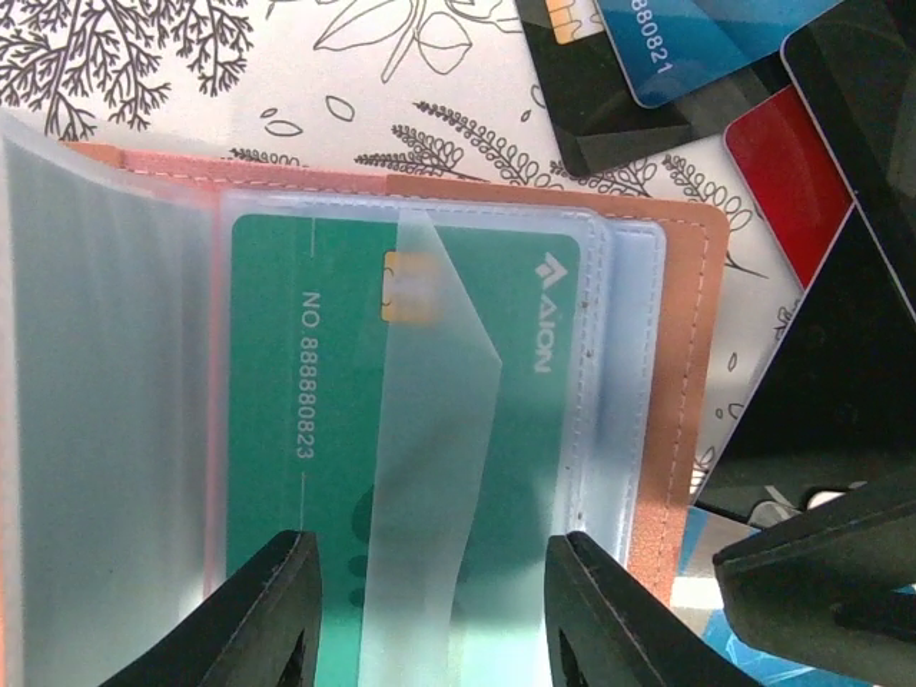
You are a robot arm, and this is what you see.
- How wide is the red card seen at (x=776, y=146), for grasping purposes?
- The width of the red card seen at (x=776, y=146) is 1.5 centimeters.
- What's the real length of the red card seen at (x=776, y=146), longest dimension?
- The longest side of the red card seen at (x=776, y=146) is approximately 2.8 centimeters.
